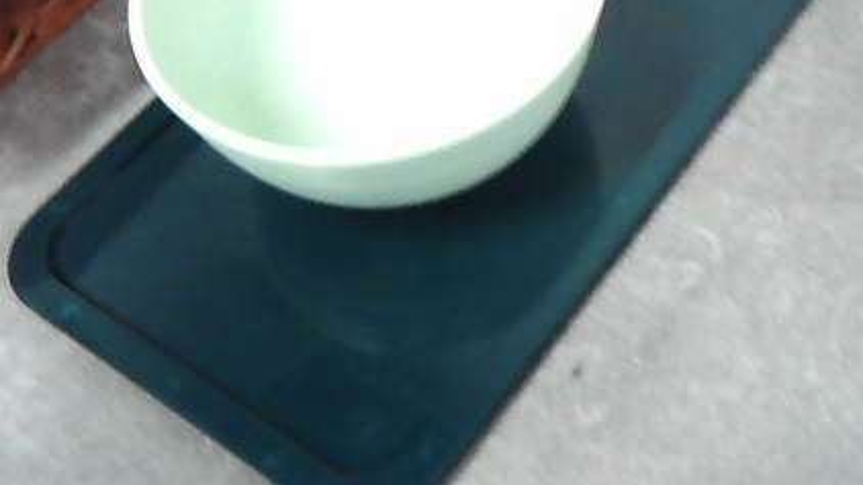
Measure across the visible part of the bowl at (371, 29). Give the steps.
Real size ≈ 12.5 cm
Edge pixels: (131, 36), (592, 36)
Size in pixels = 592 - 131 = 461 px
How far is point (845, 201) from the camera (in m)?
0.284
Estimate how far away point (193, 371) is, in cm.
27.1
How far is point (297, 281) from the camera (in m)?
0.284
